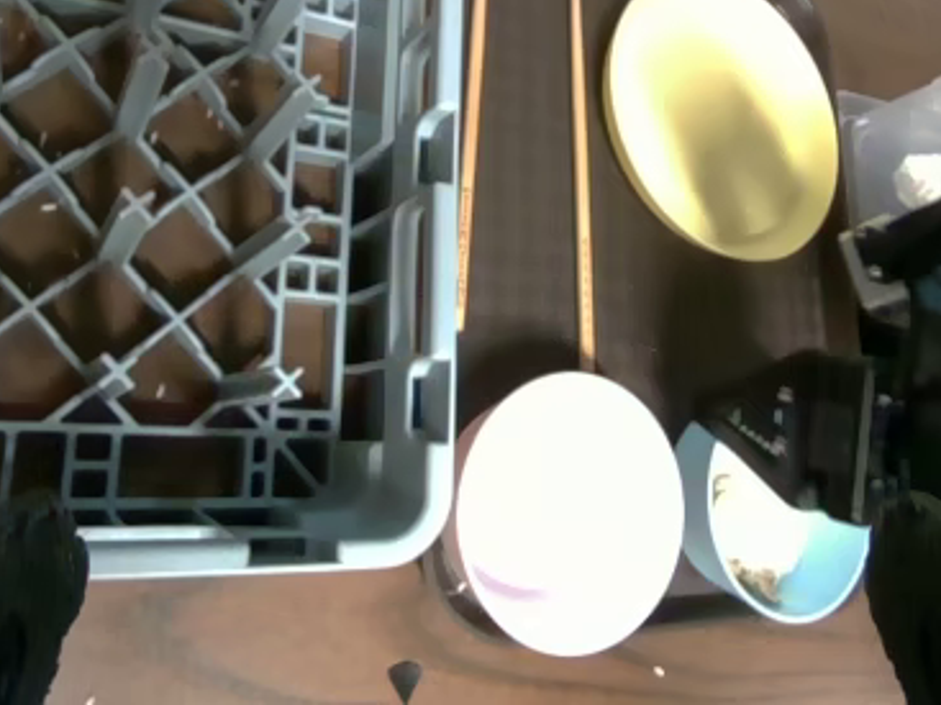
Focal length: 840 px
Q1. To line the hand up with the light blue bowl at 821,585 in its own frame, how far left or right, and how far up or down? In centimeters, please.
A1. right: 19.2 centimeters, down: 28.8 centimeters

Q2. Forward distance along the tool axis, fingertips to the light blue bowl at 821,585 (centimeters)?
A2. 24.8 centimeters

